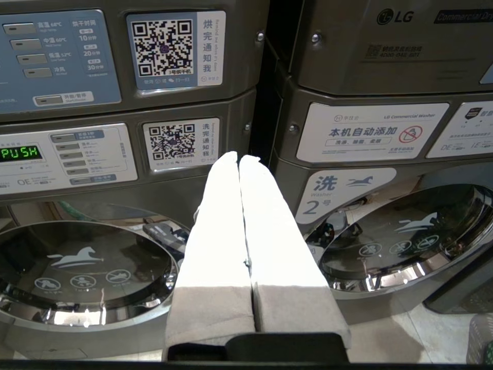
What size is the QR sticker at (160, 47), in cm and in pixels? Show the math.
Real span ~ 6.3 cm
Edge pixels: (134, 49), (193, 46)
Span in pixels = sqrt((193 - 134)**2 + (49 - 46)**2) = 59 px
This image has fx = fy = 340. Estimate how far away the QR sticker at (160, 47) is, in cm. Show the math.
Depth = focal length * real span / span in pixels = 340 * 6.3 / 59 = 36.3 cm
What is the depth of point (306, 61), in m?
0.418
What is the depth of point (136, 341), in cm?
104.2
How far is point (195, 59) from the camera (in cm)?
37.4
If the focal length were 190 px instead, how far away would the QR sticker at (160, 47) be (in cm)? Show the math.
Depth = focal length * real span / span in pixels = 190 * 6.3 / 59 = 20.3 cm
